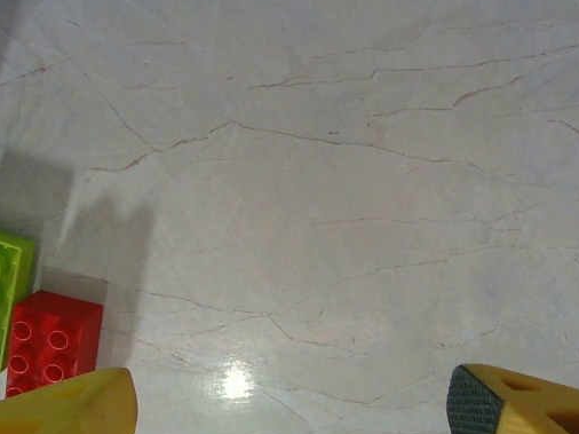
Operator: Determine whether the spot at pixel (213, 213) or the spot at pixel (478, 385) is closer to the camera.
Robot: spot at pixel (478, 385)
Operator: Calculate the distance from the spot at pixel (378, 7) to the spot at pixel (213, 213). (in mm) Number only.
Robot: 106
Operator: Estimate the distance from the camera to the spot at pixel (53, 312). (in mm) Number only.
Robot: 191
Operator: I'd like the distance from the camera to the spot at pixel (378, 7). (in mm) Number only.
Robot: 174
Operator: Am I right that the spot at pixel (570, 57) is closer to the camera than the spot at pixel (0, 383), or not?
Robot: yes
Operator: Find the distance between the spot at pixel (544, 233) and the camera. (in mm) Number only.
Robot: 188
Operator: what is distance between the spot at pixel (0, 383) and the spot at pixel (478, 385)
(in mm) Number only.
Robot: 231
